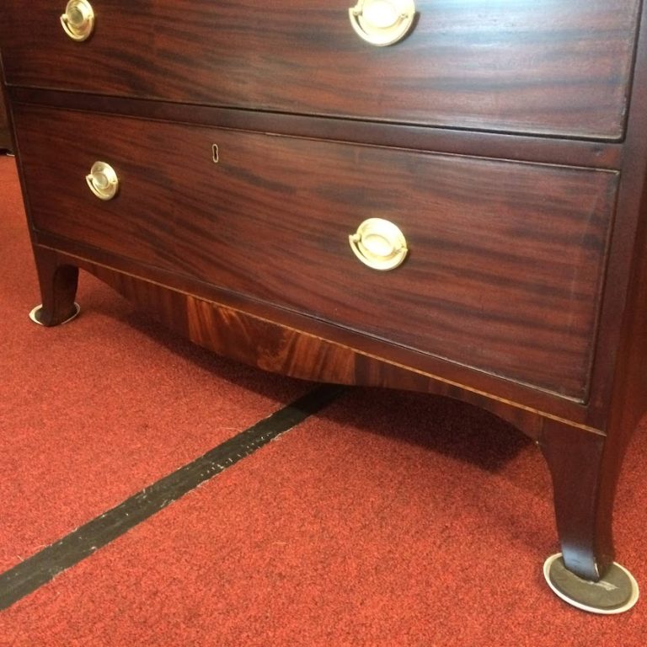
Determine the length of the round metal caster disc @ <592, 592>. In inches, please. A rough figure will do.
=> 4 inches
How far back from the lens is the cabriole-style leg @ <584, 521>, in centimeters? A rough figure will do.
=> 108 centimeters
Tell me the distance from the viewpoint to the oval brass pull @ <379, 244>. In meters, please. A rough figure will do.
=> 1.11 meters
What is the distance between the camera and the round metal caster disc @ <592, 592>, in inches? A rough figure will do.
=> 42 inches
